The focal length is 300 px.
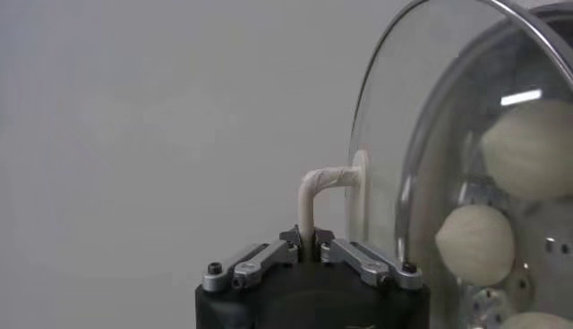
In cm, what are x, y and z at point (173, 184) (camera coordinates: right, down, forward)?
(-21.0, 3.5, 53.8)

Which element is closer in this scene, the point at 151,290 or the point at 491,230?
the point at 491,230

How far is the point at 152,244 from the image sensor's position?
533mm

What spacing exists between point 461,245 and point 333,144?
29.9 centimetres

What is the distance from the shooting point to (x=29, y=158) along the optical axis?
542 millimetres

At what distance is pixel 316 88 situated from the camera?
0.536 m

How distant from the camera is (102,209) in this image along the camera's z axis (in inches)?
21.25

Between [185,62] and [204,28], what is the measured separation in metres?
0.073

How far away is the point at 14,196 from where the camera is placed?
1.764 ft

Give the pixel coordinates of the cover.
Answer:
[421,134]

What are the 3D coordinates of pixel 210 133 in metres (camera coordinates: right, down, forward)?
(-0.141, -0.059, 0.540)

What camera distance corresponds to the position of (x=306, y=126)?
0.535 m

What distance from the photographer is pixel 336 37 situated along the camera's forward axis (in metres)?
0.537

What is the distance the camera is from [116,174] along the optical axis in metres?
0.542

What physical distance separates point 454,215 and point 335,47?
371mm

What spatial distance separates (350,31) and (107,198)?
21.32 inches

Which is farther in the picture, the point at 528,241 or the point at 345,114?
the point at 345,114
